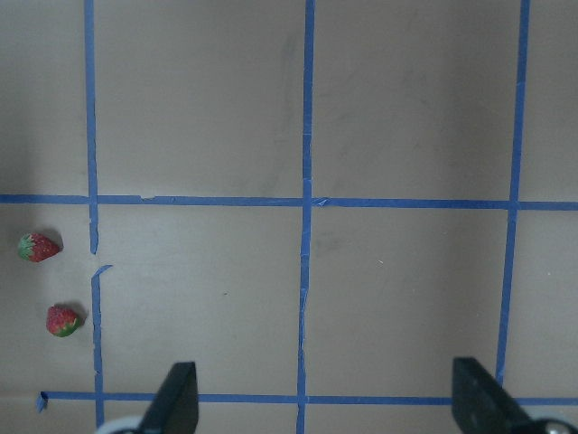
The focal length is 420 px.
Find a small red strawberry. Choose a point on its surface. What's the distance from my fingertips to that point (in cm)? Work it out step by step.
Where the fingertips would meet: pixel (322, 369), depth ≈ 16.0 cm
Small red strawberry: pixel (34, 248), depth ≈ 45.7 cm
Forward = object depth - fingertip depth = 45.7 - 16.0 = 29.7 cm
Right of the fingertips ≈ -29.1 cm
Down from the fingertips ≈ -2.5 cm
Straight-line distance = √(forward² + right² + down²) = √(29.7² + (-29.1)² + (-2.5)²) = 41.7 cm
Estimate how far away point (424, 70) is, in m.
0.465
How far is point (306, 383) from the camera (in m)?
0.503
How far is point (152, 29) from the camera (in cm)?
46.0
